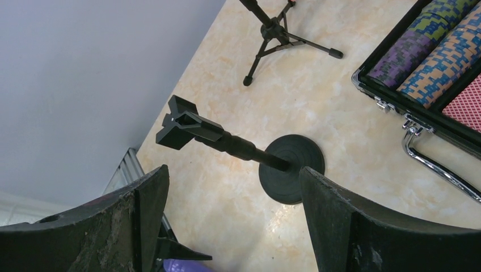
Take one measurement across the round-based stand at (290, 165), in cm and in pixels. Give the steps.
True size ≈ 10.8 cm
Edges: (268, 195), (311, 140)
Apparent size = √((311 - 268)² + (195 - 140)²) = 70 px
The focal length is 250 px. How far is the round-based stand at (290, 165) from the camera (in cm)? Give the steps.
Distance = focal length · true size / apparent size = 250 · 10.8 / 70 = 38.6 cm
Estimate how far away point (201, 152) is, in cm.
54.8
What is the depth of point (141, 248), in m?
0.10
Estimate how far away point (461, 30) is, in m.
0.26
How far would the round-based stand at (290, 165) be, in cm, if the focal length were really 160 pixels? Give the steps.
Distance = focal length · true size / apparent size = 160 · 10.8 / 70 = 24.7 cm
